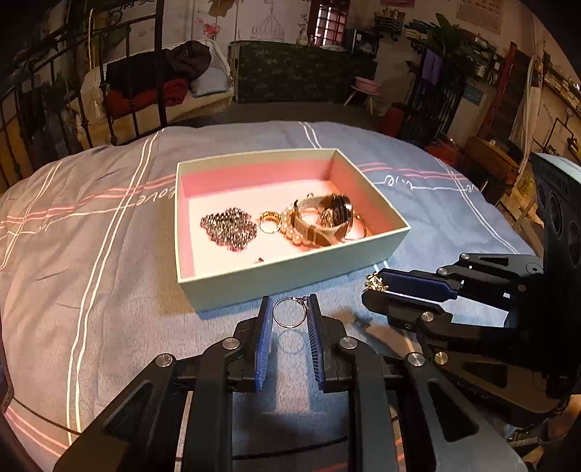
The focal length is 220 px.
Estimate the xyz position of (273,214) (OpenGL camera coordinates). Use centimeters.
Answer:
(-1.8, 3.2, -23.5)

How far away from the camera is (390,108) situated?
5.442 ft

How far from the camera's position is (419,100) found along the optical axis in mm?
1345

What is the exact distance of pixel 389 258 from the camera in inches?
8.88

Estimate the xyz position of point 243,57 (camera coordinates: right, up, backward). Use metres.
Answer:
(-0.467, 1.871, -1.609)

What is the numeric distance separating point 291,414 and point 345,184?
0.254 m

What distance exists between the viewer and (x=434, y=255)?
23.2 cm

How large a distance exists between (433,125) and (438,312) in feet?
8.259

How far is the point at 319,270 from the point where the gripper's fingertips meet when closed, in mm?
55

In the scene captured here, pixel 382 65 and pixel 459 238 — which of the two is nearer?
pixel 459 238

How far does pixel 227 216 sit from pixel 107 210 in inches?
7.68

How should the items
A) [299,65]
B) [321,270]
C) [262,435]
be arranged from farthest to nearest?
1. [299,65]
2. [321,270]
3. [262,435]

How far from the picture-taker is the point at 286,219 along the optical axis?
0.759 feet

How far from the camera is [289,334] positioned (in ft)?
0.527

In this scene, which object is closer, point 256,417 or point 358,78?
point 256,417

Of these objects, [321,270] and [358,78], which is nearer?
[321,270]

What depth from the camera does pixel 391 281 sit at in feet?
0.464

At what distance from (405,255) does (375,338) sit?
10.9cm

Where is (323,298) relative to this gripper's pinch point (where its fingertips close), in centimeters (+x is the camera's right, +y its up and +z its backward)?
(2.8, -1.1, -5.6)

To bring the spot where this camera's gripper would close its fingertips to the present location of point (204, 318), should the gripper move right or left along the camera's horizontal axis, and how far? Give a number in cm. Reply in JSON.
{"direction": "left", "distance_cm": 6.7}

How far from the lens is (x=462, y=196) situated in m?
0.354

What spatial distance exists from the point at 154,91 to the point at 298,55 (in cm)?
167.3

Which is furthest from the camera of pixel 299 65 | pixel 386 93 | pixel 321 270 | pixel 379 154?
pixel 386 93

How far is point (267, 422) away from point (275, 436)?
1.2 cm

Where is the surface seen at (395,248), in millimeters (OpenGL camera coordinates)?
(107, -4, -211)

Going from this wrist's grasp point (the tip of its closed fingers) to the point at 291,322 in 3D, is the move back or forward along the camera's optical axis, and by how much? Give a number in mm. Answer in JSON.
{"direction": "forward", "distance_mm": 37}

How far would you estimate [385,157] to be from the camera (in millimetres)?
374
